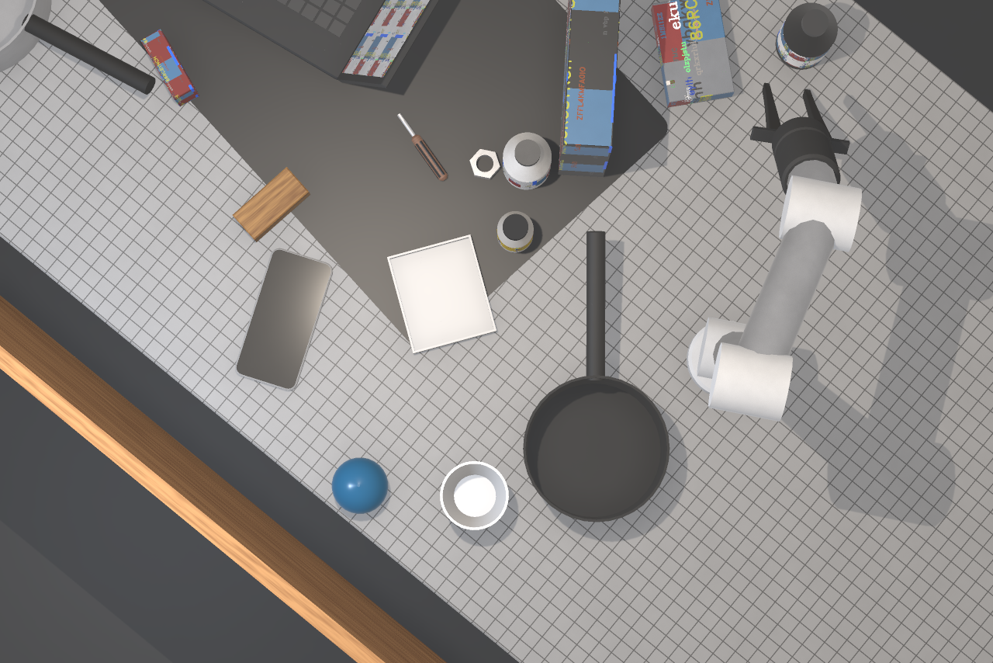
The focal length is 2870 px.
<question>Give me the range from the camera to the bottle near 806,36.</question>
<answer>3.32m.</answer>
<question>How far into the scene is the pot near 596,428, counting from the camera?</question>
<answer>3.42m.</answer>
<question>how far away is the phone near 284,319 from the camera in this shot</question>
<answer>3.42m.</answer>
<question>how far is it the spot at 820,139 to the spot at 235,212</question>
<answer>0.72m.</answer>
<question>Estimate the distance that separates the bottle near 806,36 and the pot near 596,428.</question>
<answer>0.53m.</answer>
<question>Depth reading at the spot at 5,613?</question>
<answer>4.10m.</answer>
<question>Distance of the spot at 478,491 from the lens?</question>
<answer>3.42m.</answer>
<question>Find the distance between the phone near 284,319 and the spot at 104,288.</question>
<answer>0.22m.</answer>
